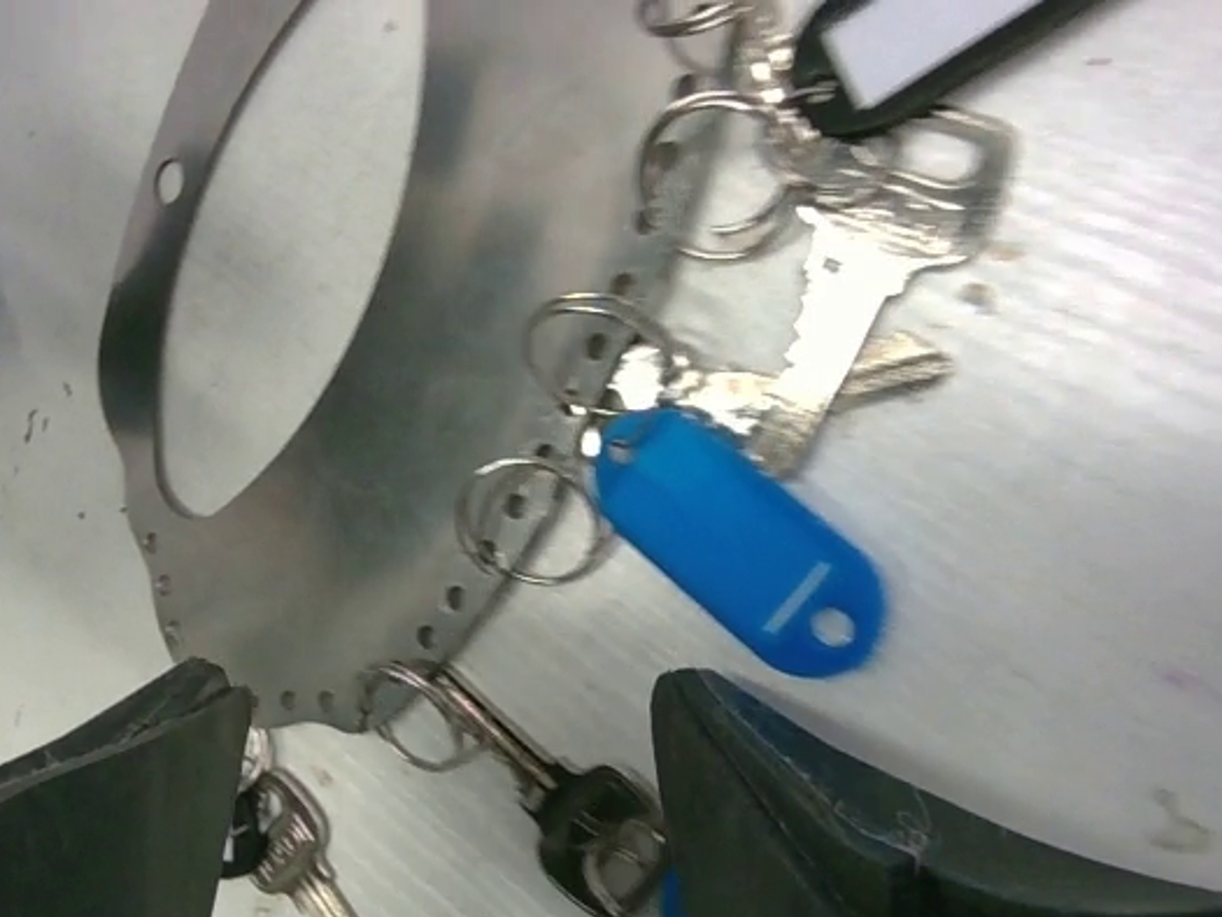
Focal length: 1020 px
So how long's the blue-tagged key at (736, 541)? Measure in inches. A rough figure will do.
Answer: I'd put the blue-tagged key at (736, 541) at 2 in.
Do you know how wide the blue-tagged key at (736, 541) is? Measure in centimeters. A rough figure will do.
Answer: The blue-tagged key at (736, 541): about 2 cm.
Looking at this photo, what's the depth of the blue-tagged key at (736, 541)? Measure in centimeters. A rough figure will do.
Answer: Estimated at 14 cm.
